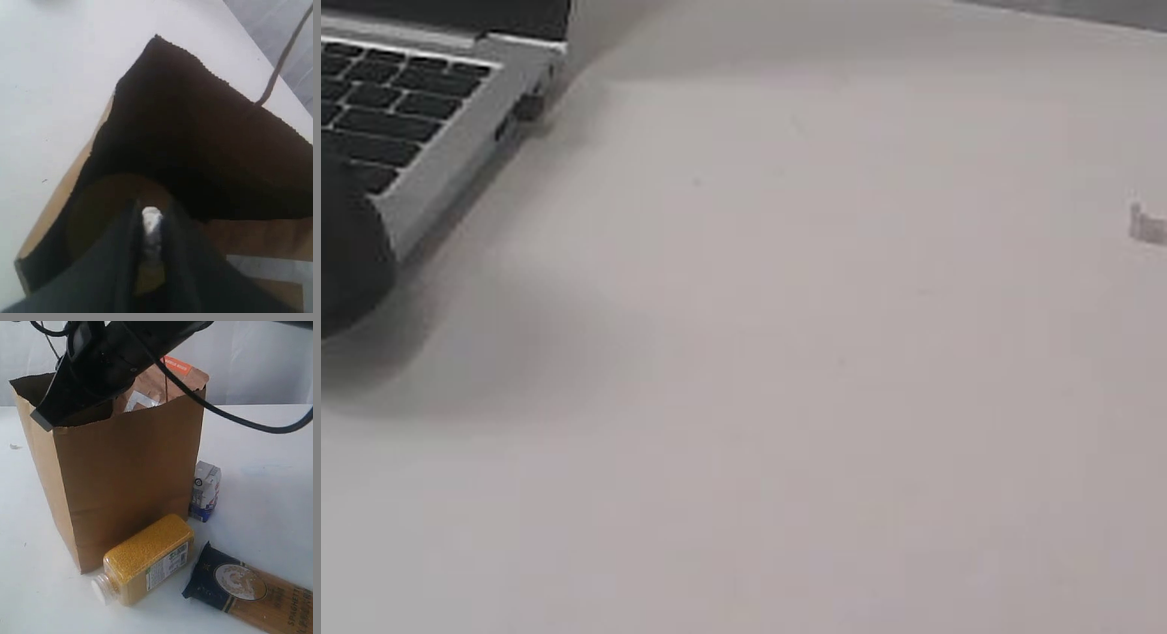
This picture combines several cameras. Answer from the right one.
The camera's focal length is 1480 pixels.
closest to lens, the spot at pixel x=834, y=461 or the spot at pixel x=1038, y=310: spot at pixel x=834, y=461
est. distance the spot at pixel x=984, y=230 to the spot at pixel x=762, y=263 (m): 0.083
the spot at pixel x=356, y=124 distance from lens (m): 0.532
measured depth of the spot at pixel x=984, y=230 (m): 0.520
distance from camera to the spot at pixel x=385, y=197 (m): 0.495
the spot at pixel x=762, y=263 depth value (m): 0.498
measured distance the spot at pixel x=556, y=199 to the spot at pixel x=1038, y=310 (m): 0.171
